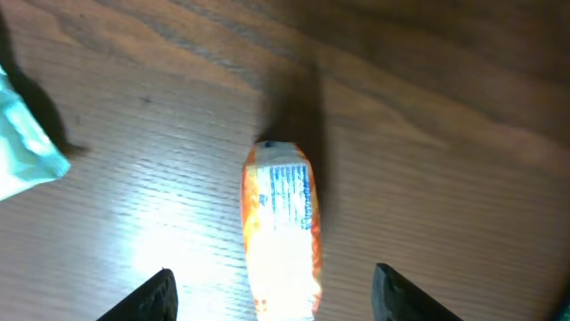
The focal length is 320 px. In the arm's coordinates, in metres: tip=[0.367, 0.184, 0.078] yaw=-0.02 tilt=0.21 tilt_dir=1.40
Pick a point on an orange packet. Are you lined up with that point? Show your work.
Orange packet: at (278, 199)
Where the gripper would land: (265, 251)
Error right in the picture ≈ 0.006 m
Error up in the picture ≈ 0.020 m
Picture right, in the arm's axes = (cos(yaw), sin(yaw)) = (cos(-0.02), sin(-0.02)) = (1.000, -0.020)
Picture up, in the arm's axes = (-sin(yaw), cos(yaw)) = (0.020, 1.000)
Move = error right * picture right + error up * picture up = 0.006 * (1.000, -0.020) + 0.020 * (0.020, 1.000) = (0.006, 0.020) m
New position = tip + move = (0.367, 0.184) + (0.006, 0.020) = (0.373, 0.204) m
Distance to move = sqrt(0.006^2 + 0.020^2) = 0.021 m
Lined up (within 0.02 m)? 0.021 >= 0.02, so no
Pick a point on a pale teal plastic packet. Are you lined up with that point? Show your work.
Pale teal plastic packet: at (9, 159)
Where the gripper would land: (265, 251)
Error right in the picture ≈ -0.118 m
Error up in the picture ≈ 0.030 m
Picture right, in the arm's axes = (cos(yaw), sin(yaw)) = (cos(-0.02), sin(-0.02)) = (1.000, -0.020)
Picture up, in the arm's axes = (-sin(yaw), cos(yaw)) = (0.020, 1.000)
Move = error right * picture right + error up * picture up = -0.118 * (1.000, -0.020) + 0.030 * (0.020, 1.000) = (-0.117, 0.032) m
New position = tip + move = (0.367, 0.184) + (-0.117, 0.032) = (0.250, 0.216) m
Distance to move = sqrt((-0.117)^2 + 0.032^2) = 0.121 m
Lined up (within 0.02 m)? 0.121 >= 0.02, so no
